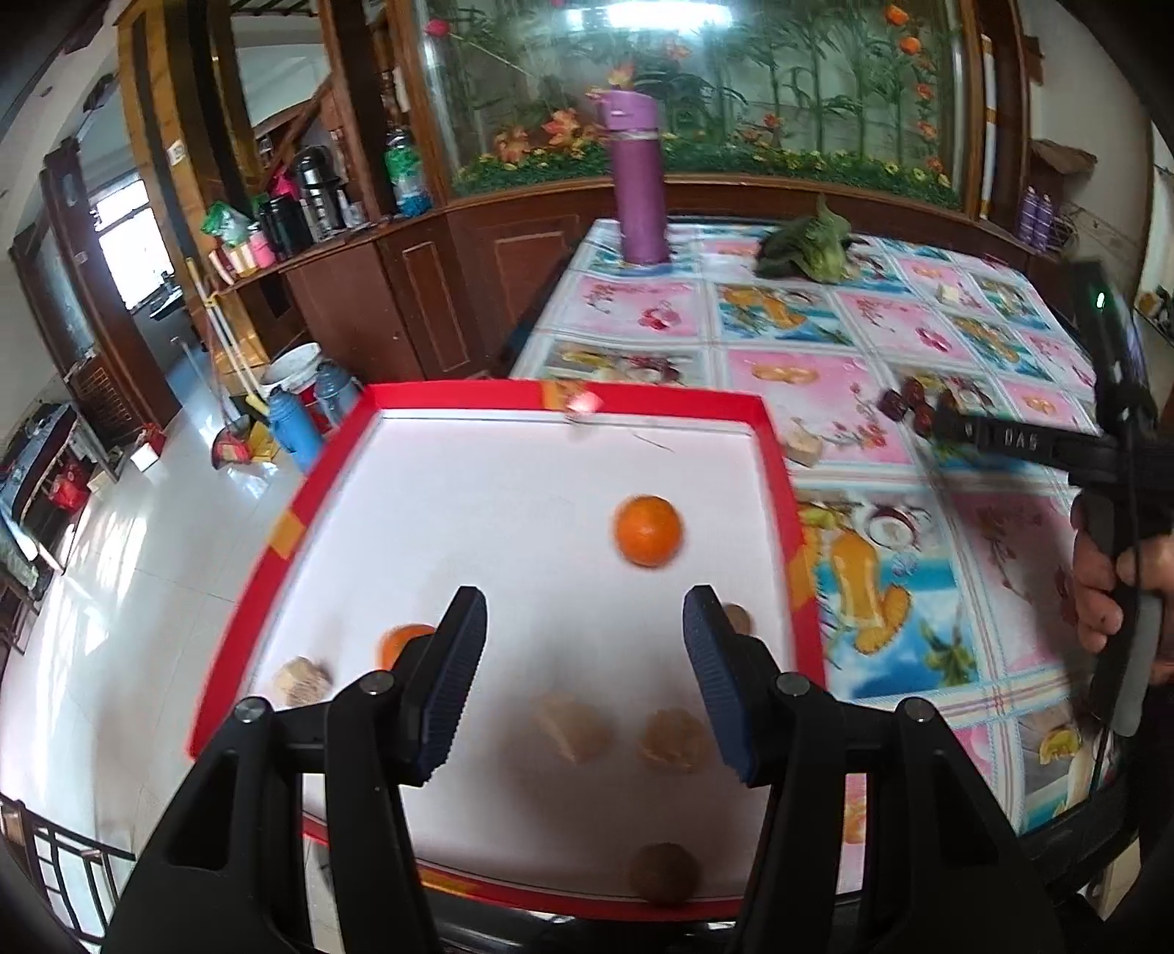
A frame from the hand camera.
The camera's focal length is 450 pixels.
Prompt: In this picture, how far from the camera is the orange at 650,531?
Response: about 193 millimetres

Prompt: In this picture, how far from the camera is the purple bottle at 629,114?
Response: about 368 millimetres

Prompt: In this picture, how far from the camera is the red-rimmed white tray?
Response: about 255 millimetres

